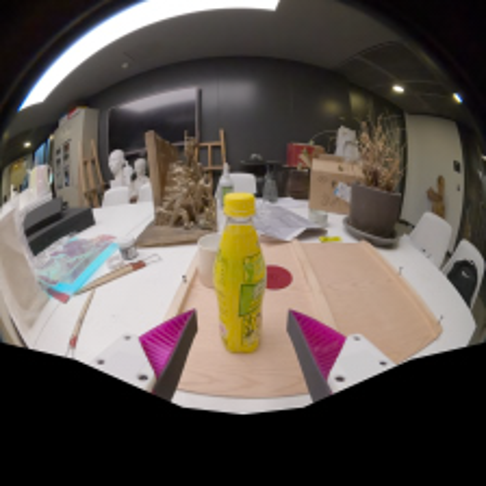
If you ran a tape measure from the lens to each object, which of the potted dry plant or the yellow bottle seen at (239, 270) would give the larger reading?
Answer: the potted dry plant
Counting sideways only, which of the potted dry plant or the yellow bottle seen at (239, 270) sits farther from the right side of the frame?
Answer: the yellow bottle
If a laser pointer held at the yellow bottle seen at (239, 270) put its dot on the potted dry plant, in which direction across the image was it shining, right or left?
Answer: right
